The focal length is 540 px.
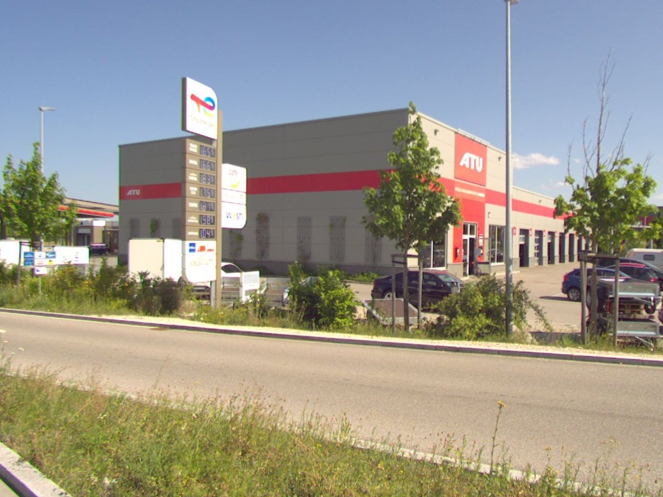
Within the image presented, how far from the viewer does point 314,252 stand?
1247 inches

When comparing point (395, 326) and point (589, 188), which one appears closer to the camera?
point (589, 188)

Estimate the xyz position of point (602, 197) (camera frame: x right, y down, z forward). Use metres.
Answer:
(5.29, -0.97, 10.15)

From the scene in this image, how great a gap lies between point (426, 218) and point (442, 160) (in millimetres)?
1391

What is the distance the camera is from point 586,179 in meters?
11.3

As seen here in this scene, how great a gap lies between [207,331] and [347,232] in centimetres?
1924

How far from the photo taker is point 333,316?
1285cm

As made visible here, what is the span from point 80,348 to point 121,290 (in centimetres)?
826

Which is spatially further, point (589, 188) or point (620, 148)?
point (589, 188)

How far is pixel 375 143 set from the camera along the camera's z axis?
29192mm

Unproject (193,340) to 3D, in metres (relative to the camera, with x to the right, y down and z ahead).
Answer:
(-2.59, 1.70, 10.57)

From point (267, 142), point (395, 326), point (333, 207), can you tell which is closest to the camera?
point (395, 326)

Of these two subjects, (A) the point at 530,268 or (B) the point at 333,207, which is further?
(A) the point at 530,268

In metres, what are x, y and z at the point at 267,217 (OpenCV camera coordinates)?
(-3.86, -1.85, 33.91)

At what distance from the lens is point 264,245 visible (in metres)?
34.1

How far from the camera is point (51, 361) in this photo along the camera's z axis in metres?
8.79

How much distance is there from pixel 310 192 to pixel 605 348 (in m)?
23.3

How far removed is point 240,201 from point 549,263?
161 feet

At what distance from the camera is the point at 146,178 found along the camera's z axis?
135ft

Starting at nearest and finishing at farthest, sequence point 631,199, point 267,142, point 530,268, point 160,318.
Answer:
1. point 631,199
2. point 160,318
3. point 267,142
4. point 530,268

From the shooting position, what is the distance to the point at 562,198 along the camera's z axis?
32.8 ft

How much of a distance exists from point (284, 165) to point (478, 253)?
14093mm

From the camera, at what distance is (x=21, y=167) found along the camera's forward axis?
21.4 meters
